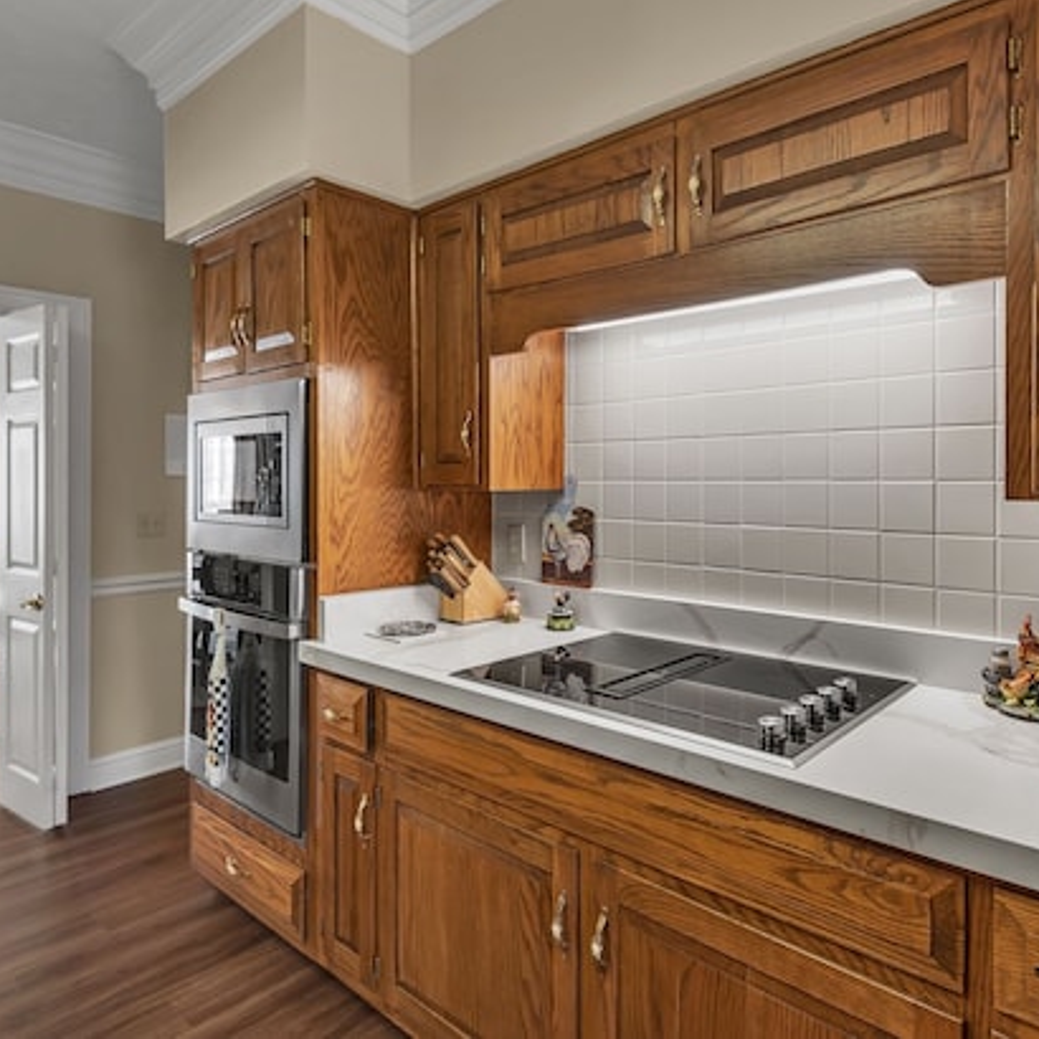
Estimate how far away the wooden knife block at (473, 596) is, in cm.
230.7
